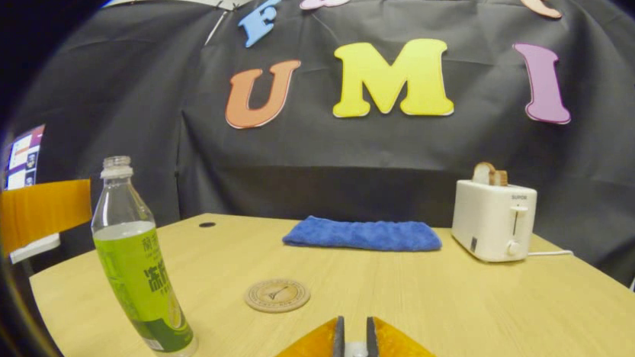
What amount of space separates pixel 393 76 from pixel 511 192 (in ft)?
1.671

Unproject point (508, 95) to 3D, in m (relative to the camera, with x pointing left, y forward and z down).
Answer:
(-0.492, 0.477, -0.288)

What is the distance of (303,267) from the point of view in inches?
15.83

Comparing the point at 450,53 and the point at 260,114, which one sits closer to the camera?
the point at 450,53

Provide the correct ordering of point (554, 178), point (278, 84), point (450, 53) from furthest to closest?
point (278, 84)
point (450, 53)
point (554, 178)

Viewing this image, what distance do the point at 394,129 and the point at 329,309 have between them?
1.834 feet

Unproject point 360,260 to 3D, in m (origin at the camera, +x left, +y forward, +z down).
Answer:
(-0.079, 0.426, 0.174)

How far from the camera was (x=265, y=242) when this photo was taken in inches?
21.53

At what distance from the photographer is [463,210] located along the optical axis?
0.482 m

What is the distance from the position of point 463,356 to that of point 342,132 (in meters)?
0.678

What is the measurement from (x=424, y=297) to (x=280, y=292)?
8.07 inches

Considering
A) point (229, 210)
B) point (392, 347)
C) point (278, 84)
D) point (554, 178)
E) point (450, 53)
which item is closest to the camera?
point (392, 347)

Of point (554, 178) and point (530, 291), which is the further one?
point (554, 178)

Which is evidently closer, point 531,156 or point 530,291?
point 530,291

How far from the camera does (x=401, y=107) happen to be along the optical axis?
644 mm

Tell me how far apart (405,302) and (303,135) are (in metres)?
0.628

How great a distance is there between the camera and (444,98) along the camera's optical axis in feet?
1.909

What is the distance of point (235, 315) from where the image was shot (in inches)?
9.70

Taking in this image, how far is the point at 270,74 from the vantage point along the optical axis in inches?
33.73

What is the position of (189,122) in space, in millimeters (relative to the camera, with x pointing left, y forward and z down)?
(591, 978, -308)

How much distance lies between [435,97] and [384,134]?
0.196m

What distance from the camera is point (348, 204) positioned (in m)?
0.708

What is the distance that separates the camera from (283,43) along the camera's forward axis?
0.857m
